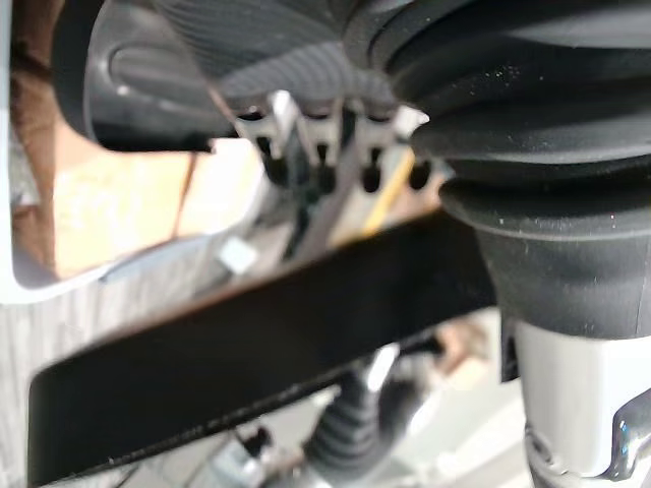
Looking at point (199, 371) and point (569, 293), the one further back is point (199, 371).
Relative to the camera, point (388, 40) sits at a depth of 6.0 centimeters.
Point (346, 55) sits 7.6 centimeters from the camera.
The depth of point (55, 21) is 22.1 centimeters.
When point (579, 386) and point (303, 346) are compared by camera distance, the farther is point (303, 346).
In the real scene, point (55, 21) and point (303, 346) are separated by 29.3 centimeters, point to point.
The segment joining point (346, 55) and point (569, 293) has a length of 7.3 centimeters.
